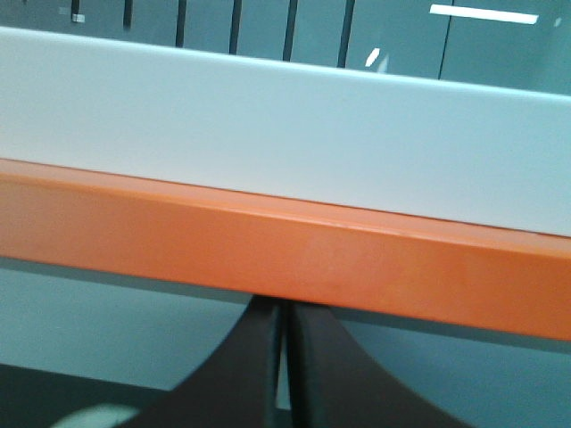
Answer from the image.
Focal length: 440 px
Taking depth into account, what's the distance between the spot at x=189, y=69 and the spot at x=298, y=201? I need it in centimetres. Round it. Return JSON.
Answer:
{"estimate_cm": 5}
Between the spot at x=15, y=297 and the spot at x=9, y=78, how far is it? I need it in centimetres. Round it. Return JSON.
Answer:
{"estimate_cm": 7}
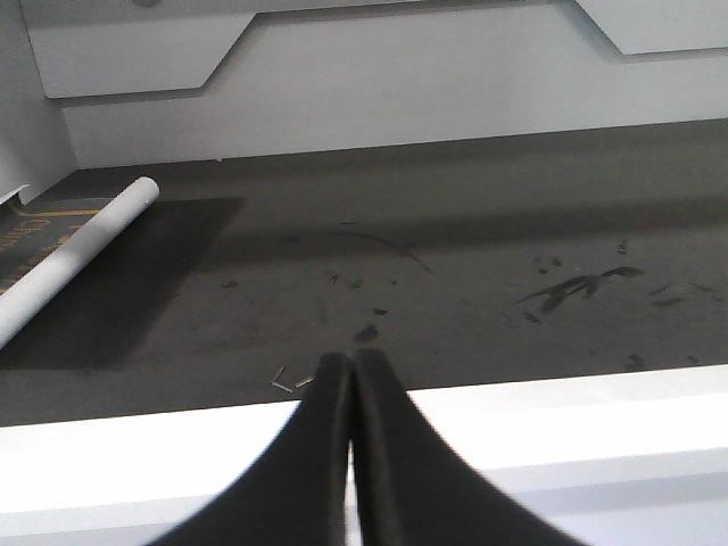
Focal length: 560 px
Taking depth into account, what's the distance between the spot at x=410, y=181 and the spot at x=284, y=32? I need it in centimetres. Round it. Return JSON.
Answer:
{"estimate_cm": 35}
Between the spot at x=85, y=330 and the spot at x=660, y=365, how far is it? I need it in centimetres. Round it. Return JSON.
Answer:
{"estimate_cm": 46}
